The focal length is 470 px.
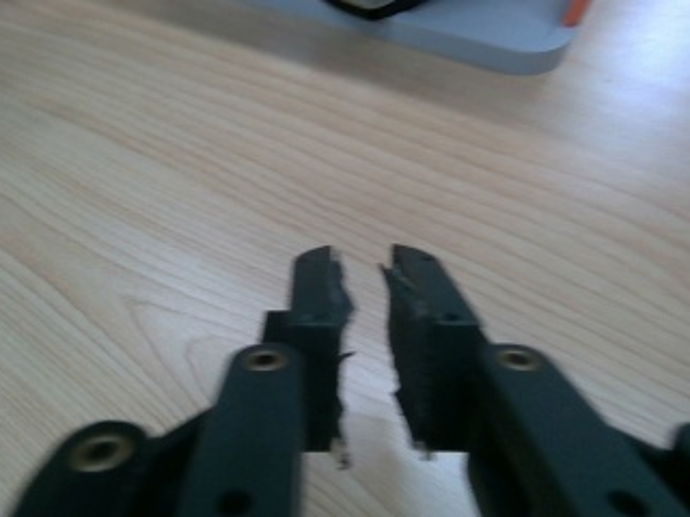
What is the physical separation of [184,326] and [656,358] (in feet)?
0.490

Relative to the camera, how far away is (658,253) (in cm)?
16.9

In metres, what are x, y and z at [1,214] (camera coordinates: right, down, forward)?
(-0.141, -0.018, 0.184)

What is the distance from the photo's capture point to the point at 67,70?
24.1cm

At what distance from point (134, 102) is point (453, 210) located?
0.529 ft

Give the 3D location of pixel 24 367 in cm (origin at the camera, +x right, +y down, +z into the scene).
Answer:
(-10.4, 3.5, 14.6)

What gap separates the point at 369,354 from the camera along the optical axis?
5.84 inches

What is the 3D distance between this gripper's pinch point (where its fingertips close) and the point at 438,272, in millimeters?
25

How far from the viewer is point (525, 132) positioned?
0.676 feet

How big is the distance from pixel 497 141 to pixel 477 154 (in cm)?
1.2

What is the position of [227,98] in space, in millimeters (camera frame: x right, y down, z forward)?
(-57, -78, 224)

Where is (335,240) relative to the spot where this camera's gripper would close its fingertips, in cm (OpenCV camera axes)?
(-0.7, -1.5, 6.1)

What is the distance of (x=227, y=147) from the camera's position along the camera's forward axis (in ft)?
0.670

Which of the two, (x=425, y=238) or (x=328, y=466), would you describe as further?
(x=425, y=238)

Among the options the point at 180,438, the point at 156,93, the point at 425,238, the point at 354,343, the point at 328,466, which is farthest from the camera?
the point at 156,93

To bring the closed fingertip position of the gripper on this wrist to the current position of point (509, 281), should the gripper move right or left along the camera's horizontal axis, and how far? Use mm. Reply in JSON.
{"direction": "right", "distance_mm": 53}

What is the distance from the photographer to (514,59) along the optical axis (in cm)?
22.4

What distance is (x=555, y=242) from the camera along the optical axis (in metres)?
0.172

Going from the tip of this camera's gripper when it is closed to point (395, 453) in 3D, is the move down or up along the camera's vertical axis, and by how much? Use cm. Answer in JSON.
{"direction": "down", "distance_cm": 4.6}

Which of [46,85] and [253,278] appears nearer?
[253,278]

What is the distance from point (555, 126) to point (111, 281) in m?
0.193

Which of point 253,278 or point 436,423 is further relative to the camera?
point 253,278

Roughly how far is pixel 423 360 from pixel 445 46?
20.3 centimetres

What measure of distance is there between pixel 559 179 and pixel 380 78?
97 millimetres

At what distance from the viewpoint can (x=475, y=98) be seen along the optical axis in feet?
0.722

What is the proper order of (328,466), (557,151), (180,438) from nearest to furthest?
(180,438) < (328,466) < (557,151)

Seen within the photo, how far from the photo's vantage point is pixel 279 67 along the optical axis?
0.778 ft
